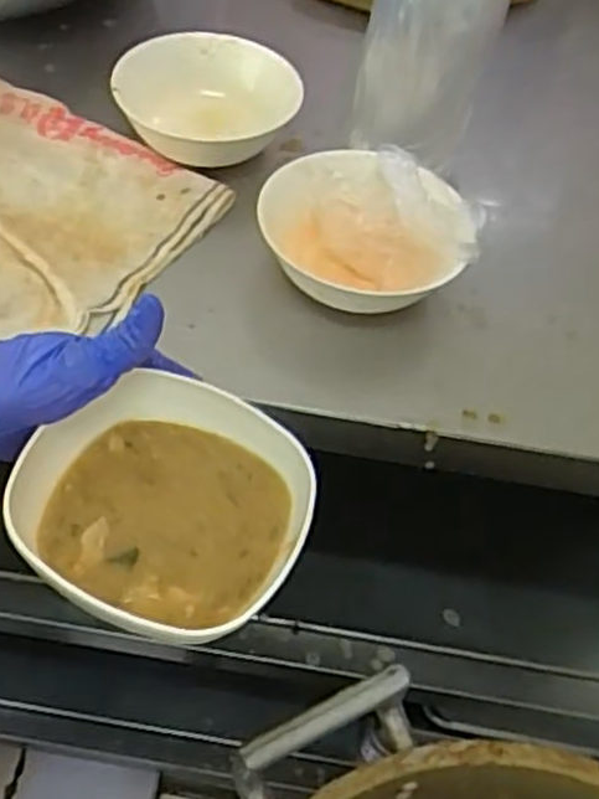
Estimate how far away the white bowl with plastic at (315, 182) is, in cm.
58.0
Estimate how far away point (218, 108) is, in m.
0.646
